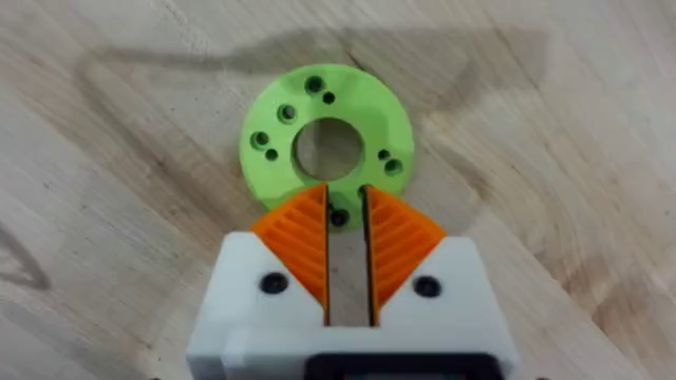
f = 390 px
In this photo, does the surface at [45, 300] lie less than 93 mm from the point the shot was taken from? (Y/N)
N
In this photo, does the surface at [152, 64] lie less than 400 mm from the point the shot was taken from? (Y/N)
Y
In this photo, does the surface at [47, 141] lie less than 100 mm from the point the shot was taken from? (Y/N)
N
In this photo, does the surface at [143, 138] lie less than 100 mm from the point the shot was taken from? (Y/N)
N
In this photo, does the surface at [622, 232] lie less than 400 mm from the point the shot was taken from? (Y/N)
Y
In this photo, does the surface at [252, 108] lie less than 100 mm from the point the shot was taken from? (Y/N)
N
